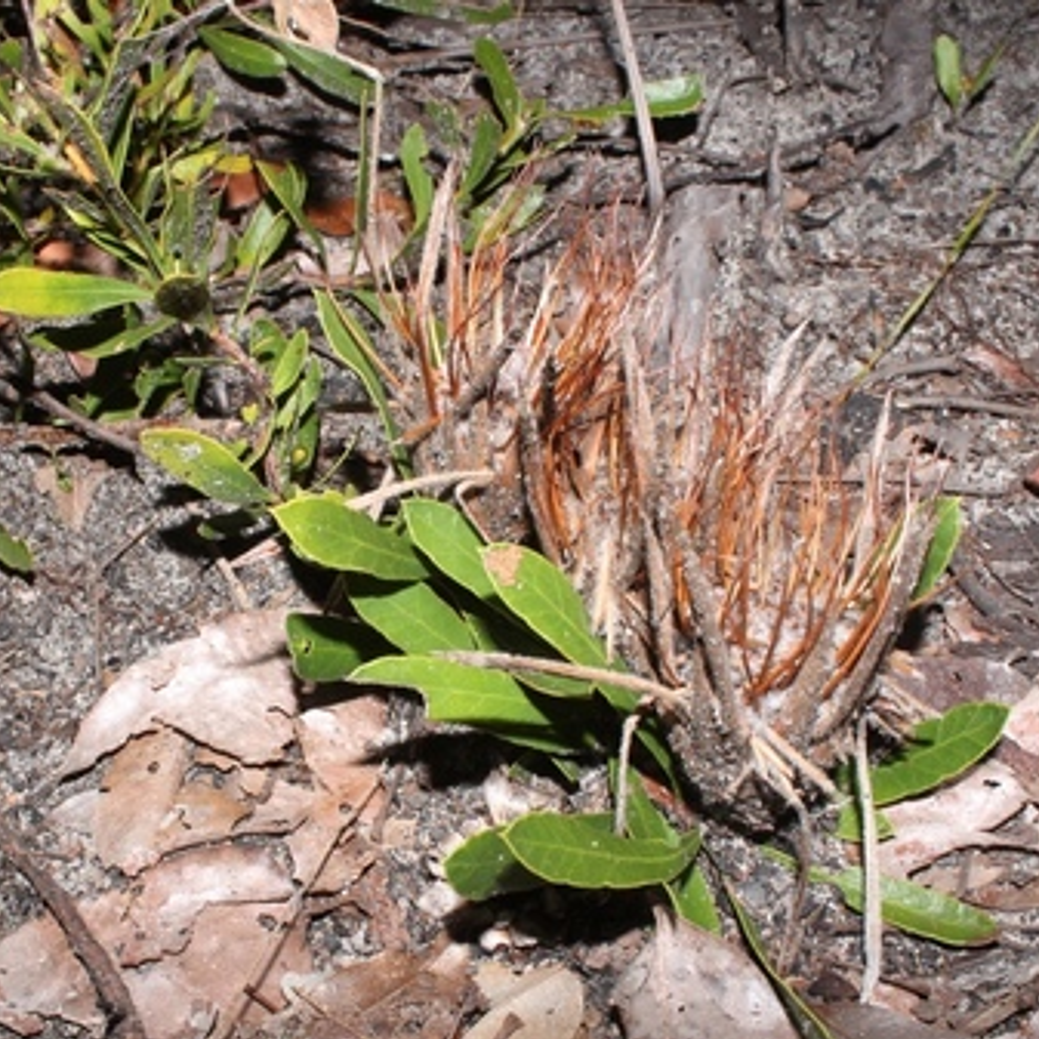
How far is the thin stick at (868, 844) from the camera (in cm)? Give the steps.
Edge pixels: (865, 721), (872, 1002)
Physical size ≈ 8.4 cm
Size in pixels = √((872 − 865)² + (1002 − 721)²) = 281 px
Focal length ≈ 1630 px
Depth = focal length × physical size / size in pixels = 1630 × 8.4 / 281 = 48.7 cm
